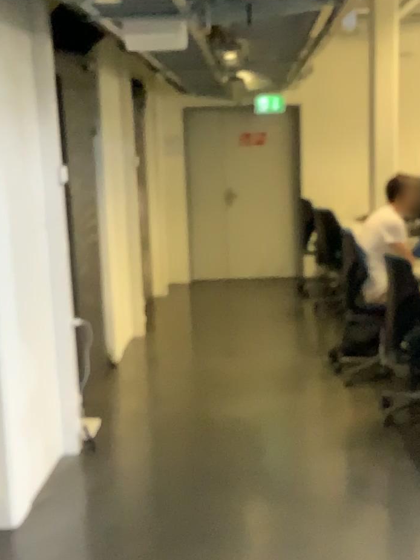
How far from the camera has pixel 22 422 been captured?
173 inches

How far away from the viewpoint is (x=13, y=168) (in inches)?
167

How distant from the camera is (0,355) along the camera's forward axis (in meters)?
4.07

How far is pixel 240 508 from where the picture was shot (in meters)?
4.21
